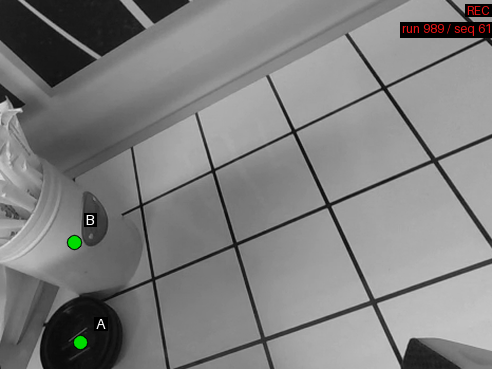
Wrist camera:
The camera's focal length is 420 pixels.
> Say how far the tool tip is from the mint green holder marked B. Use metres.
0.323
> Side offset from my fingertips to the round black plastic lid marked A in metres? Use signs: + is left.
0.120
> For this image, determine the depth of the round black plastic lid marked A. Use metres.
0.445
